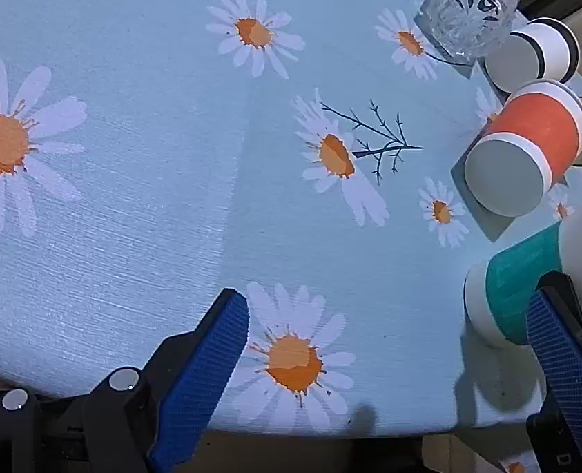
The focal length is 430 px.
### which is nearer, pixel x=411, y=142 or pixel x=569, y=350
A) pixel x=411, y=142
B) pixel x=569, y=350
B

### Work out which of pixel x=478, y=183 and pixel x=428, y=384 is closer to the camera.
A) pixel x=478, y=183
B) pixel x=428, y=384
B

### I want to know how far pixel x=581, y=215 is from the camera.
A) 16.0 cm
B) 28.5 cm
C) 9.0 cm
A

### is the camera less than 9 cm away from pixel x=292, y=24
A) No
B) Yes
A

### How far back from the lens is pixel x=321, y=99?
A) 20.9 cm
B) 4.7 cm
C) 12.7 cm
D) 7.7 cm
A

